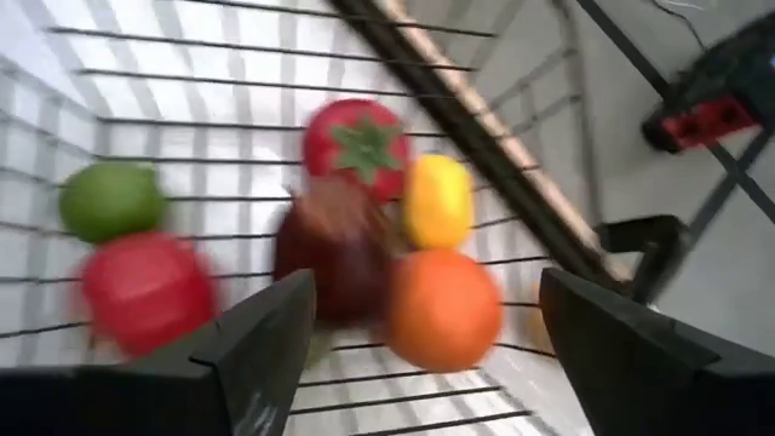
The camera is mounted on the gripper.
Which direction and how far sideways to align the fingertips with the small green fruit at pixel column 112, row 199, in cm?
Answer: Around 15.7 cm to the left.
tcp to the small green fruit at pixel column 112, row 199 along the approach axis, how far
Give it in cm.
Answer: About 9.9 cm.
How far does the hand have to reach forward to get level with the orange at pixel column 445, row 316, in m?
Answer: 0.086 m forward.
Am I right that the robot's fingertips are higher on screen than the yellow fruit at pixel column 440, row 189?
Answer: No.
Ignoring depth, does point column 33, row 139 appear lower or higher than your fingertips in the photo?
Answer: In the photo, point column 33, row 139 appears higher than the fingertips.
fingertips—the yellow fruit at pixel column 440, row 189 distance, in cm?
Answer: 13.9 cm away.
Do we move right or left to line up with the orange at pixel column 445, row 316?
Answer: Should be right.
